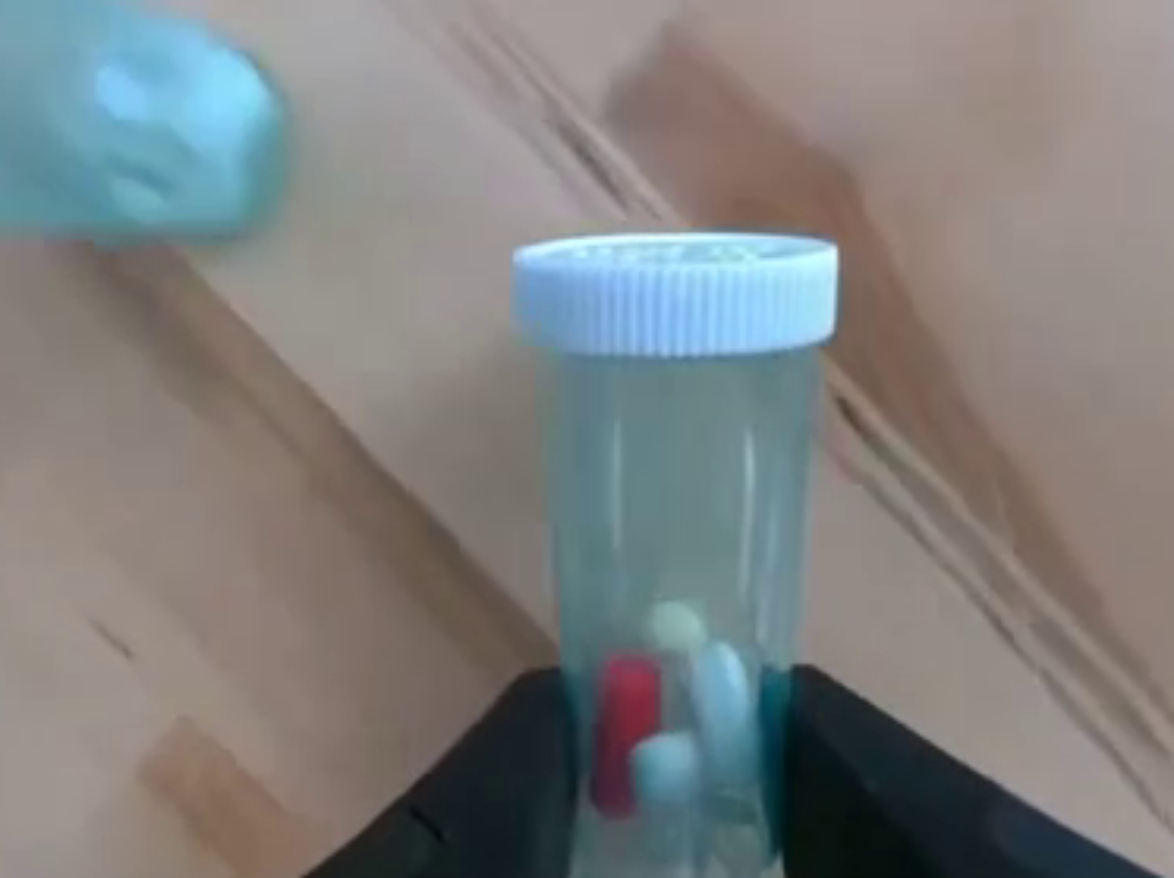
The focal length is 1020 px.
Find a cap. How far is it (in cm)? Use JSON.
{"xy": [675, 294], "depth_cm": 8.2}
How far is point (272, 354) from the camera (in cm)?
11.7
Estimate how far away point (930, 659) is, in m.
0.110
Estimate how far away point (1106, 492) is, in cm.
10.3
